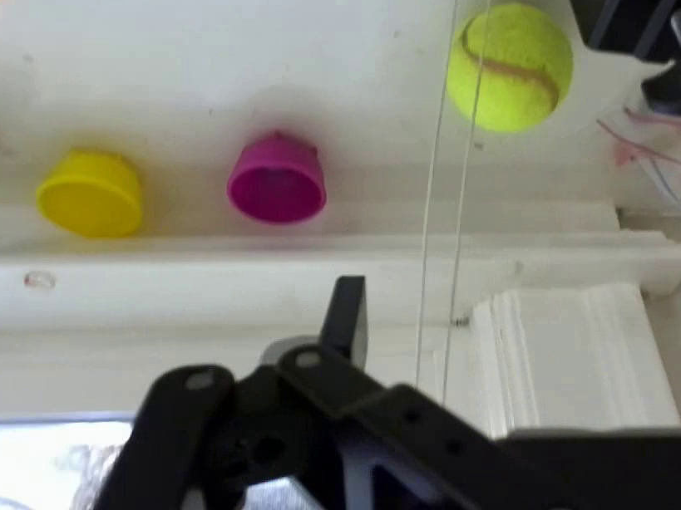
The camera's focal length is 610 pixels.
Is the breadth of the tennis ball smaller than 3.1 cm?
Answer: No.
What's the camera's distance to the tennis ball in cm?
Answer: 29.7 cm.
